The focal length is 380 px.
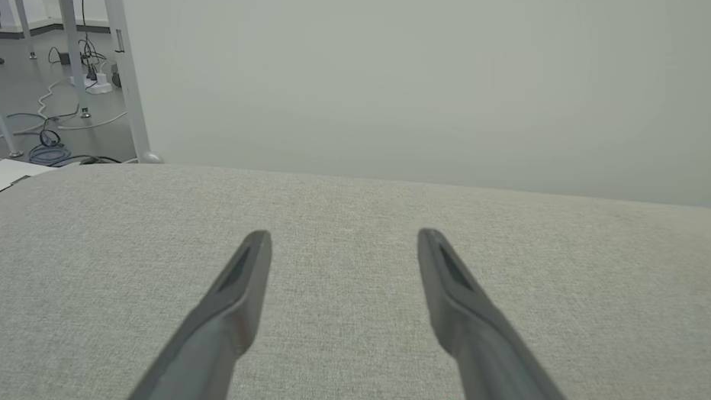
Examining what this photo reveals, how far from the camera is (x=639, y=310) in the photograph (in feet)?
0.963

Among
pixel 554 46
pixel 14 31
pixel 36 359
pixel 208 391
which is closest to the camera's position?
pixel 208 391

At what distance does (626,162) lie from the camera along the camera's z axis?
0.687 metres

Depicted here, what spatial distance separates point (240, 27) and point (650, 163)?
737 millimetres

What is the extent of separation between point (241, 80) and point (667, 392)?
2.031ft

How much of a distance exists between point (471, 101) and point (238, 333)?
0.617 m

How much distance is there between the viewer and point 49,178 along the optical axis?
38.4 centimetres

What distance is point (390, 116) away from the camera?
63.6 cm

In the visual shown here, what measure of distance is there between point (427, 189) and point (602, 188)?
0.466 m

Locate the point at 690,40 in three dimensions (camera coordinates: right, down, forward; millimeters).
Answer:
(499, -237, 575)

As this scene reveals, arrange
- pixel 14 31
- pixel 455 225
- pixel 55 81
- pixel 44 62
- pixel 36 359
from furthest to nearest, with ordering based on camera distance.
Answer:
pixel 14 31
pixel 44 62
pixel 55 81
pixel 455 225
pixel 36 359

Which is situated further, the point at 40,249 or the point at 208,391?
the point at 40,249

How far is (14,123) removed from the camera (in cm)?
124.9

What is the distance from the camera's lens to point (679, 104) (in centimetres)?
62.9

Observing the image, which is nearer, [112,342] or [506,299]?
[112,342]

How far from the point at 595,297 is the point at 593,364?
71mm

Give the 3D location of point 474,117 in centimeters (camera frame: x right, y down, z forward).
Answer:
(19.6, -13.8, 63.8)

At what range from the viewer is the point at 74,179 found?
38.3 cm

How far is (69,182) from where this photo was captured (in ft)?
1.220

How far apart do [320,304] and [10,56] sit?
105.85 inches

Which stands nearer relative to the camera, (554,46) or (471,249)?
(471,249)

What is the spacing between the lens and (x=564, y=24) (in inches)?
22.14

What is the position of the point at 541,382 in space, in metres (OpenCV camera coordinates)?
(0.032, 0.031, 0.064)
